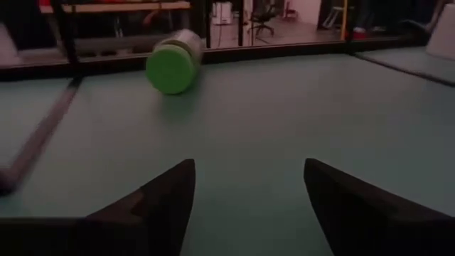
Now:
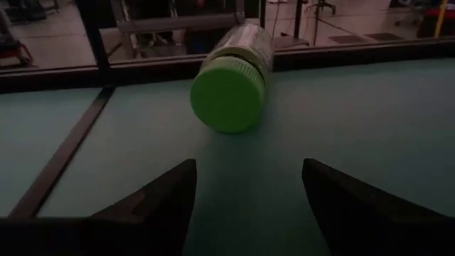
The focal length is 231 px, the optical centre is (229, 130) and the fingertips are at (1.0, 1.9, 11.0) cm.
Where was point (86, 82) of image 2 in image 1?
[59, 74]
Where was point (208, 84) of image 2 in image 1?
[158, 61]
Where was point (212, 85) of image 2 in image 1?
[161, 61]
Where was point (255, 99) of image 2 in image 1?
[188, 70]
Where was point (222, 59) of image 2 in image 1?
[167, 45]
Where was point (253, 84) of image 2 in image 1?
[186, 59]
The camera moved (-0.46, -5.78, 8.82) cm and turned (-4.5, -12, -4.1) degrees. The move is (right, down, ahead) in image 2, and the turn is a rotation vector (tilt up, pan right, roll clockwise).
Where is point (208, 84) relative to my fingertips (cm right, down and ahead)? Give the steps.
Match in image 1: (158, 61)
Lens distortion: small
Without the rotation = (158, 61) rotated by (4.5, 12, 4.1) degrees = (213, 41)
Parallax in y = 41 - 84 = -43 px
Pixels from centre = 41 - 130 = -89 px
Depth = (focal length * move down - pixels from centre * move ahead) / parallax = (231 * (-5.78) - (-89) * 8.82) / (-43) = (-1335.18 - (-784.98)) / (-43) = -550.2 / (-43) = 12.8 cm
Right of the camera = (x - centre x) * depth / focal length = (208 - 229) * 12.8 / 231 = -1.2 cm
Down from the camera = (y - centre y) * depth / focal length = (84 - 130) * 12.8 / 231 = -2.5 cm
Offset = (right, down, depth) - fingertips = (-1.2, -2.5, 12.8) - (1.0, 1.9, 11.0) = (-2.2, -4.4, 1.8) cm
Between the fingers? no
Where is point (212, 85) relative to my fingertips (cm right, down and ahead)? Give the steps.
Match in image 1: (161, 61)
Lens distortion: small
Without the rotation = (161, 61) rotated by (4.5, 12, 4.1) degrees = (216, 41)
Parallax in y = 41 - 85 = -44 px
Pixels from centre = 41 - 130 = -89 px
Depth = (focal length * move down - pixels from centre * move ahead) / parallax = (231 * (-5.78) - (-89) * 8.82) / (-44) = (-1335.18 - (-784.98)) / (-44) = -550.2 / (-44) = 12.5 cm
Right of the camera = (x - centre x) * depth / focal length = (212 - 229) * 12.5 / 231 = -0.9 cm
Down from the camera = (y - centre y) * depth / focal length = (85 - 130) * 12.5 / 231 = -2.4 cm
Offset = (right, down, depth) - fingertips = (-0.9, -2.4, 12.5) - (1.0, 1.9, 11.0) = (-1.9, -4.3, 1.5) cm
Between the fingers? no
